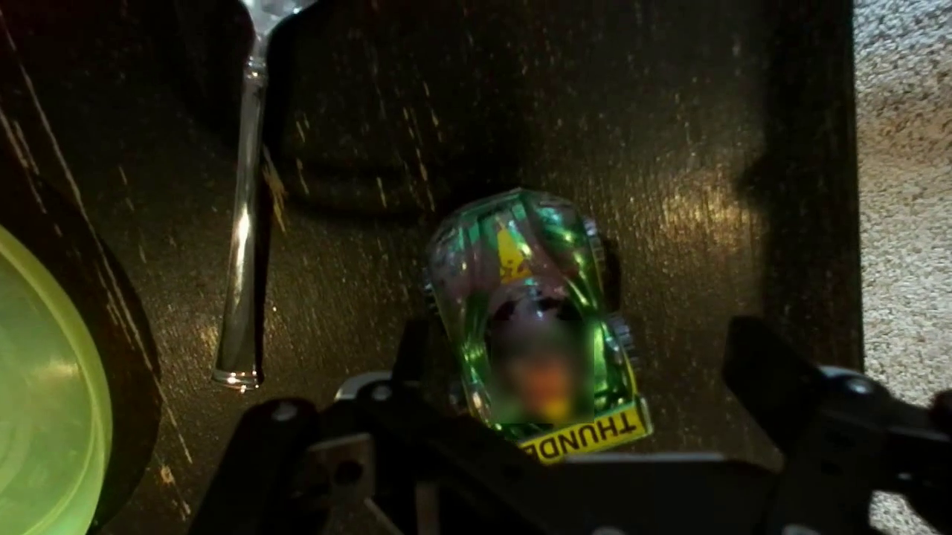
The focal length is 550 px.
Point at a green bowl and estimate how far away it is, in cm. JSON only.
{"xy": [54, 391], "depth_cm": 19.9}
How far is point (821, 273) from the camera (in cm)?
20.3
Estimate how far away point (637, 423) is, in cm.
16.0
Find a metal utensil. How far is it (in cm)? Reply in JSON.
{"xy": [236, 372], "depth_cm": 20.1}
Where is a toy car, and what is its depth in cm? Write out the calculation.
Location: (514, 272)
Edge pixels: (454, 351), (608, 304)
Size in pixels = √((608 − 454)² + (351 − 304)²) = 161 px
Physical size ≈ 4.8 cm
Distance from the camera = focal length × physical size / size in pixels = 550 × 4.8 / 161 = 16.4 cm
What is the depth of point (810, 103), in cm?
18.7
